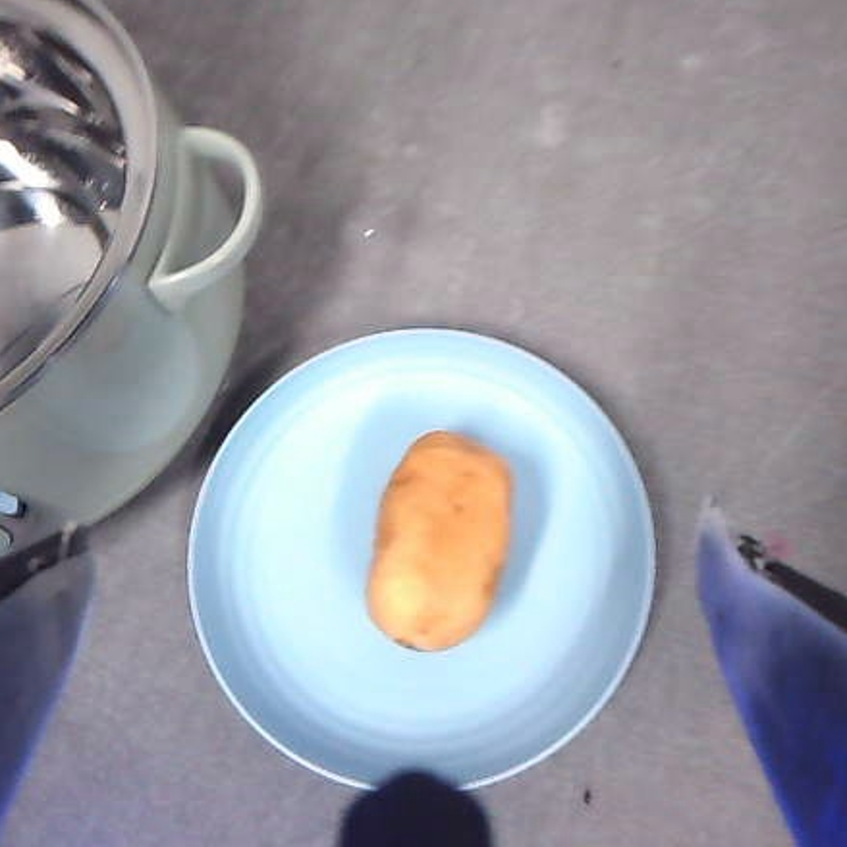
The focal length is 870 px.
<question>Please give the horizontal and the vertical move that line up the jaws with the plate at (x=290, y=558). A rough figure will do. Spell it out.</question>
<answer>left: two inches, down: six inches</answer>
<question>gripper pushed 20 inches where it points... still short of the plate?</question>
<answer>no</answer>
